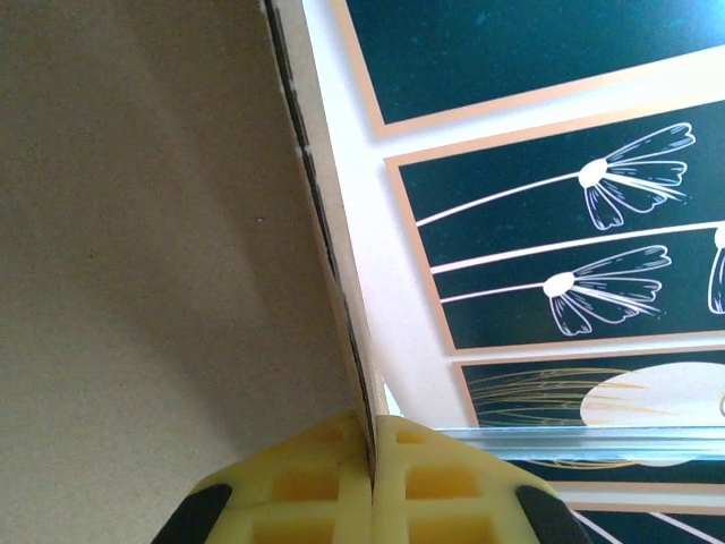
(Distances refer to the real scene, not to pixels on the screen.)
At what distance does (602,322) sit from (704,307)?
0.104m

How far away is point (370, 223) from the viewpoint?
465 millimetres

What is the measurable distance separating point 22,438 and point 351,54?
0.316m

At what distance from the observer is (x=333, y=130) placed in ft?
1.280

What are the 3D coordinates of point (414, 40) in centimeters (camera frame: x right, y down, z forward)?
(4.0, -17.3, 32.8)

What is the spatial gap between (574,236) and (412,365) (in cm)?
30.8

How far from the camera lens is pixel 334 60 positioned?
0.345 meters

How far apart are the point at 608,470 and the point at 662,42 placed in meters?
0.662

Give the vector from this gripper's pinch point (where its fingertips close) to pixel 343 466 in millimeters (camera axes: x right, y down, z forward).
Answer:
(-4, -4, -23)

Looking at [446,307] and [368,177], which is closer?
[368,177]

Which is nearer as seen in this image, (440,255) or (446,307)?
(440,255)

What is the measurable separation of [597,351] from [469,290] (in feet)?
0.686

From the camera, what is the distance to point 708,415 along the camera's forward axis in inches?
26.30

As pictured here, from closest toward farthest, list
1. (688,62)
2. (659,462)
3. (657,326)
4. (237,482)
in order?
(237,482) → (688,62) → (657,326) → (659,462)

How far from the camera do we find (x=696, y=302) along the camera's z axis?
49.3cm

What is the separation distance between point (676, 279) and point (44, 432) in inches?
21.60

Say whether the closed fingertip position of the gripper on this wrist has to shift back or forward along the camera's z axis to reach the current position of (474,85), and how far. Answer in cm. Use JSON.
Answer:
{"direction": "forward", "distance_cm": 25.4}

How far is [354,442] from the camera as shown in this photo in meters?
0.079

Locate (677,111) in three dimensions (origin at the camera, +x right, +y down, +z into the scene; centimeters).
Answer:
(24.5, -12.6, 34.2)

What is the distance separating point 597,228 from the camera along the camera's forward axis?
0.435 meters

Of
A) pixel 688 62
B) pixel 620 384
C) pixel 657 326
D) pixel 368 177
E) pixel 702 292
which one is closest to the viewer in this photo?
pixel 688 62

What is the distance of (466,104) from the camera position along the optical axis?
0.360 metres

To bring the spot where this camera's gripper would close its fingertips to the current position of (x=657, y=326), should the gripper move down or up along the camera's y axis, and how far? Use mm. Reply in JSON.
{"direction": "down", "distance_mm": 29}

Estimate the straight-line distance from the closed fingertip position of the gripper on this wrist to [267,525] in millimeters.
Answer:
37

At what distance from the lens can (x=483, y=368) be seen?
0.646m

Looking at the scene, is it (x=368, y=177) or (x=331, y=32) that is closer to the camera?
(x=331, y=32)

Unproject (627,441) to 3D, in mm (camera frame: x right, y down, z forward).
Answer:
(435, 272, 724)
